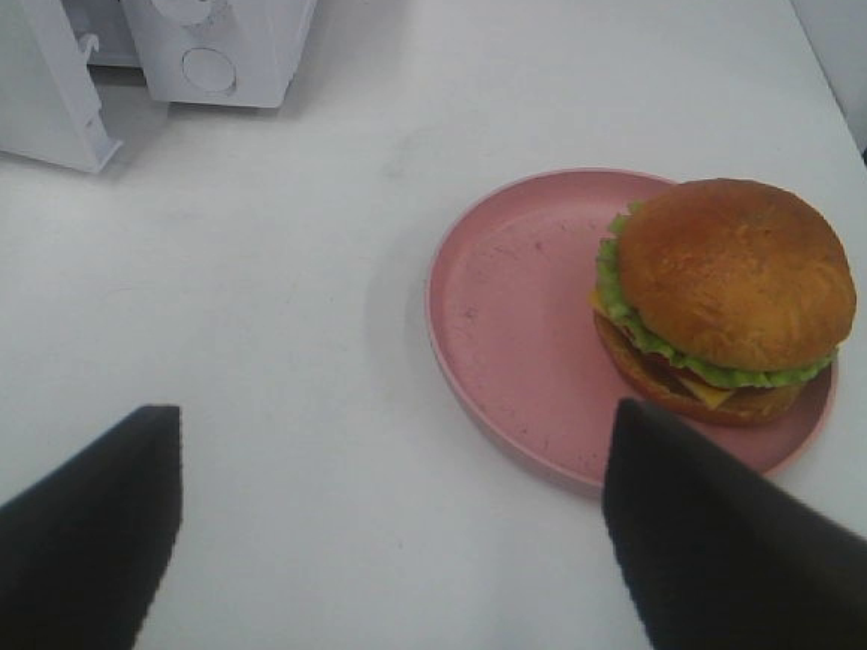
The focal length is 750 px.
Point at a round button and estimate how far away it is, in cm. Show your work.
Position in the image: (207, 67)
Edges: (183, 70), (233, 70)
Apparent size = 233 - 183 = 50 px
True size ≈ 3.5 cm
Depth = focal length · true size / apparent size = 750 · 3.5 / 50 = 52.5 cm
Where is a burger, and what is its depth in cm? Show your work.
Position in the image: (725, 295)
Edges: (709, 422), (738, 180)
Apparent size = √((738 - 709)² + (422 - 180)²) = 244 px
True size ≈ 11.3 cm
Depth = focal length · true size / apparent size = 750 · 11.3 / 244 = 34.7 cm
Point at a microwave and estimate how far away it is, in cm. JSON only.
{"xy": [207, 11], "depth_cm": 44.7}
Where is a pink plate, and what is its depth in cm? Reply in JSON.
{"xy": [522, 357], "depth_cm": 39.4}
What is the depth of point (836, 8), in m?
0.57
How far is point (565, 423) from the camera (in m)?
0.37
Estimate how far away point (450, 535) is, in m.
0.34
